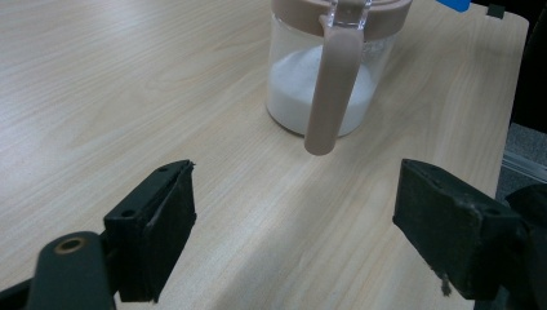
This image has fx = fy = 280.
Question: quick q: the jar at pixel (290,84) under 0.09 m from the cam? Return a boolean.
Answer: false

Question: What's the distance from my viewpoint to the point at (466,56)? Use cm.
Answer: 30.9 cm

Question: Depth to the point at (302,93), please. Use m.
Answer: 0.178 m

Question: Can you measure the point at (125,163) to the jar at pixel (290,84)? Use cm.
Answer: 11.7 cm

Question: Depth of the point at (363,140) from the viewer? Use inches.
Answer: 8.2 in

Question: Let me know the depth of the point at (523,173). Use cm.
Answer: 108.0 cm

